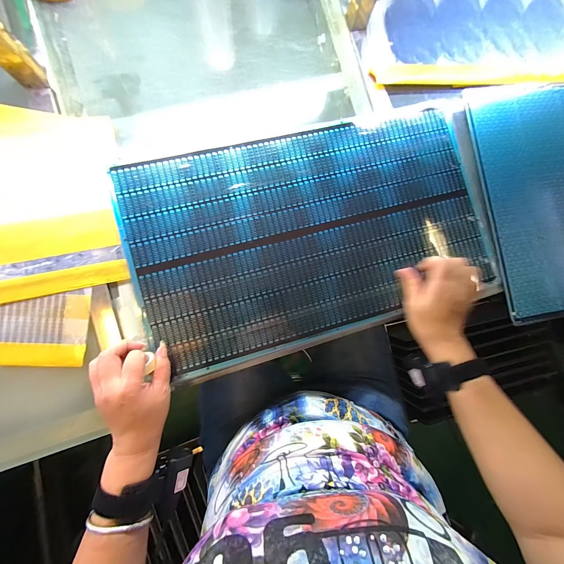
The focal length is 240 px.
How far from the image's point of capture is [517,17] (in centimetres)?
42.8

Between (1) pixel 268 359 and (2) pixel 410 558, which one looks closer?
(2) pixel 410 558

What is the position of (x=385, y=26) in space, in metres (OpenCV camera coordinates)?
(0.172, -0.423, 0.403)

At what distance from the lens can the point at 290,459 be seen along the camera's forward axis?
0.930 ft

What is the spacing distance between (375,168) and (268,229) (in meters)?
0.202

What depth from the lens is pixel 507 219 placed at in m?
0.410

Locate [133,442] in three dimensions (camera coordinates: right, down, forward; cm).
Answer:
(-17.3, 18.7, 28.3)

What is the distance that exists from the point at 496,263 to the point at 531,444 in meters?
0.266

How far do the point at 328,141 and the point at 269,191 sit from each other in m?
0.126

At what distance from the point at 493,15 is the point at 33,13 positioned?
731 mm

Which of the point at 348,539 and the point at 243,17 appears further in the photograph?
the point at 243,17

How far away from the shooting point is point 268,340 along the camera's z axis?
0.361m

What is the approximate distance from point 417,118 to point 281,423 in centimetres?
54.7

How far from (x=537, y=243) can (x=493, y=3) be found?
42.6cm

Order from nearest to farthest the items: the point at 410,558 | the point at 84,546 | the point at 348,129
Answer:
the point at 410,558
the point at 84,546
the point at 348,129

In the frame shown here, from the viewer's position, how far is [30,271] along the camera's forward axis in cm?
32.2

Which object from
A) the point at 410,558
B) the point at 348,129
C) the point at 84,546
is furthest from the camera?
the point at 348,129

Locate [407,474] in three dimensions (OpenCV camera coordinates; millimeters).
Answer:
(156, 240, 303)

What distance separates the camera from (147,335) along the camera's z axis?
339mm

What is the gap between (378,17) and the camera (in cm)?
40.3

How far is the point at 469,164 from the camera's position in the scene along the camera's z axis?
415 millimetres

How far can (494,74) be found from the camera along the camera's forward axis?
420 millimetres

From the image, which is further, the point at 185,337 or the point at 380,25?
the point at 380,25
